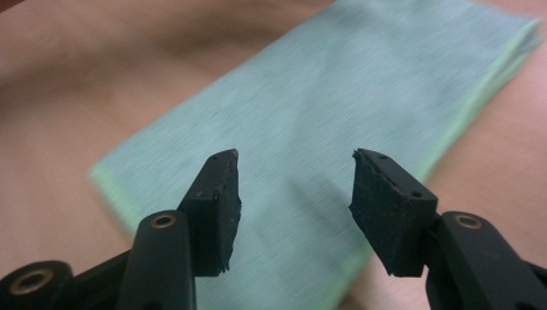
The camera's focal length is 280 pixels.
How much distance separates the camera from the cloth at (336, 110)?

16 centimeters

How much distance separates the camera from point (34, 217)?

14 centimeters

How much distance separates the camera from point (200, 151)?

15 centimeters

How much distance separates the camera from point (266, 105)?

17 centimeters

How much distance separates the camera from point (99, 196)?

14 centimeters

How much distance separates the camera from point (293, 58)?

19 centimeters

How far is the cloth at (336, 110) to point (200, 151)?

8 centimeters

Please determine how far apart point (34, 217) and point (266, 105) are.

13 centimeters

